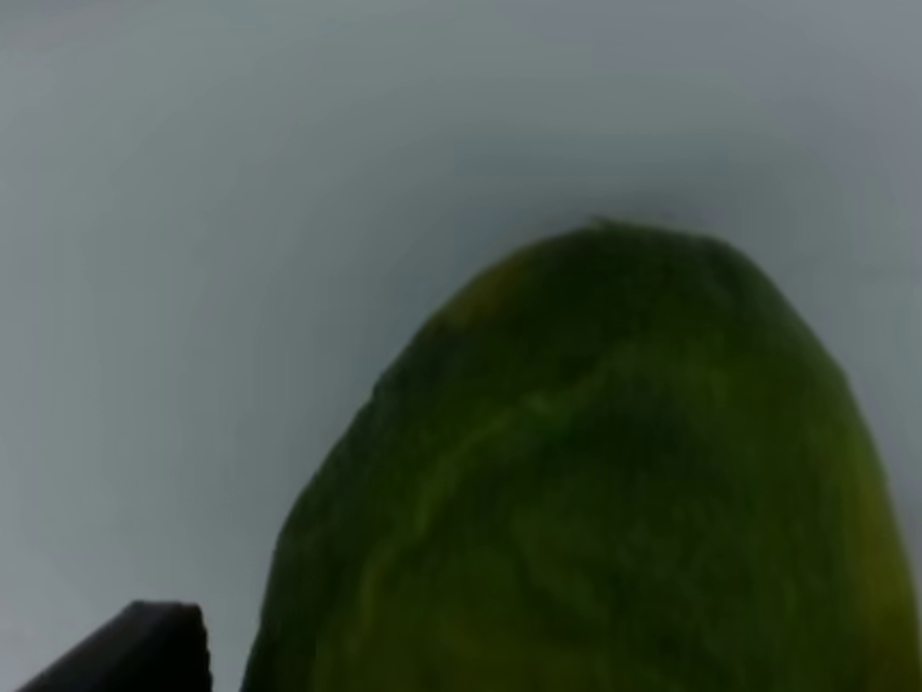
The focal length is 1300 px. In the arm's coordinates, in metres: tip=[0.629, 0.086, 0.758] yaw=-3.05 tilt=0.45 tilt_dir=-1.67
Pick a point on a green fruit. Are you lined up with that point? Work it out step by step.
Green fruit: pixel (592, 546)
Going straight down, the gripper lands at: (638, 635)
Offset right in the picture ≈ -0.006 m
Offset up in the picture ≈ 0.012 m
Picture right, in the arm's axes = (cos(yaw), sin(yaw)) = (cos(-3.05), sin(-3.05)) = (-0.996, -0.091)
Picture up, in the arm's axes = (-sin(yaw), cos(yaw)) = (0.091, -0.996)
Move = offset right × picture right + offset up × picture up = -0.006 × (-0.996, -0.091) + 0.012 × (0.091, -0.996) = (0.007, -0.011) m
Goal = tip + move = (0.629, 0.086) + (0.007, -0.011) = (0.636, 0.075) m
Length of the move = √(0.007² + (-0.011)²) = 0.013 m
Lined up (within 0.02 m)? 0.013 < 0.02, so yes
